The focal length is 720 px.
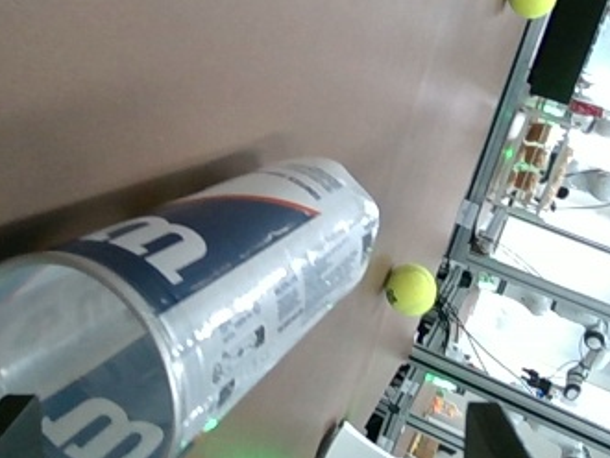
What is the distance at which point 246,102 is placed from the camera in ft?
1.092

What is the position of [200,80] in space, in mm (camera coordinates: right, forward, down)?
(-42, 283, -60)

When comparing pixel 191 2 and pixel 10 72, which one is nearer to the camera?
pixel 10 72

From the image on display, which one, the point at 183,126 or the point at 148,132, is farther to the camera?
the point at 183,126

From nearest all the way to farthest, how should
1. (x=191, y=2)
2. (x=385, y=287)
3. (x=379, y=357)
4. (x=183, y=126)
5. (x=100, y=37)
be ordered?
(x=100, y=37) < (x=191, y=2) < (x=183, y=126) < (x=385, y=287) < (x=379, y=357)

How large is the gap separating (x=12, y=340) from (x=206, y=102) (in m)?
0.125

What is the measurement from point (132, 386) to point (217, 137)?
5.13 inches

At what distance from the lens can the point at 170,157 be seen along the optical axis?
0.287m

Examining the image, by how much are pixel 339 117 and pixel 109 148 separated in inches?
10.14

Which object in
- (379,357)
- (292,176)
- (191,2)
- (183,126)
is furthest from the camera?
(379,357)

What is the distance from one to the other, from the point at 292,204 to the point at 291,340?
55 millimetres

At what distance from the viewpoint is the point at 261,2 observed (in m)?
0.306

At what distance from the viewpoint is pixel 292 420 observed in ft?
2.338

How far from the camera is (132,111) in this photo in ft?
0.812

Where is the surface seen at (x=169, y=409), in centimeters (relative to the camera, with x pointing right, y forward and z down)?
(-3.6, 19.3, 4.7)

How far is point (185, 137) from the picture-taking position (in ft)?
0.956

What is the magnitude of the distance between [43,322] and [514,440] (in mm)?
148

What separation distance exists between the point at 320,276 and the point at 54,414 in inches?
4.45

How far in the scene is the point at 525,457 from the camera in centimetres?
13.0

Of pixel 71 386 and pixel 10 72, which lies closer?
pixel 10 72

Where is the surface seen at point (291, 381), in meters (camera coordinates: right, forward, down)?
(-0.012, 0.647, 0.134)

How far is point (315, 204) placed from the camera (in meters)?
0.308

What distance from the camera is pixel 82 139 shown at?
227 millimetres
